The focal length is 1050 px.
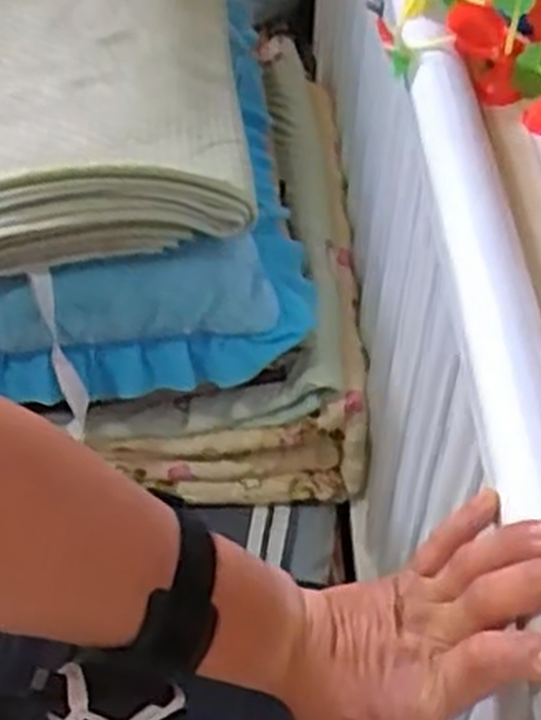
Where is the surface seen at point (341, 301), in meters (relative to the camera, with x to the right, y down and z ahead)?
(0.067, -0.057, 1.041)

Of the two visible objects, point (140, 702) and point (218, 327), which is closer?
point (140, 702)

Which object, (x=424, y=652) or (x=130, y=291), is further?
(x=130, y=291)

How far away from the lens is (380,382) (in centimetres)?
109.2

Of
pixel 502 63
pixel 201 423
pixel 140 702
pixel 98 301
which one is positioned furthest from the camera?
pixel 201 423

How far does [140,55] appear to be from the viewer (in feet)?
3.121

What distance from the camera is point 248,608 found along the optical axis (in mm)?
472

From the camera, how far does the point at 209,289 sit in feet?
2.996

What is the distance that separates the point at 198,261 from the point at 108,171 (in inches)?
4.42

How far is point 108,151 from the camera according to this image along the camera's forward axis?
0.854 m

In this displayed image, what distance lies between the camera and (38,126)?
904 millimetres

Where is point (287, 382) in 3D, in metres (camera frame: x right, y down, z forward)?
(0.015, 0.021, 0.973)

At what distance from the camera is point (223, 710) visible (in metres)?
0.846

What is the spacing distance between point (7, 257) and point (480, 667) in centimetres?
56.3

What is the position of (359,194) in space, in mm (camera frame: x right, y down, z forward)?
(101, -191, 1246)

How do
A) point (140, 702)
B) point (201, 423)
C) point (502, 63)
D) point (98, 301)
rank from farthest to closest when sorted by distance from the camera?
point (201, 423)
point (98, 301)
point (502, 63)
point (140, 702)

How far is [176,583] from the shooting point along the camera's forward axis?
453 mm

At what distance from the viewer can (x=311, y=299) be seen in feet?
3.222

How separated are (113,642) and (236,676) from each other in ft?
0.231

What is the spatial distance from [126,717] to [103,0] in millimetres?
783

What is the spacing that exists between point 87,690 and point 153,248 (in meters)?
0.500

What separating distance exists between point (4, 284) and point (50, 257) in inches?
2.00

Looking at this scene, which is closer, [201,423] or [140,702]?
[140,702]
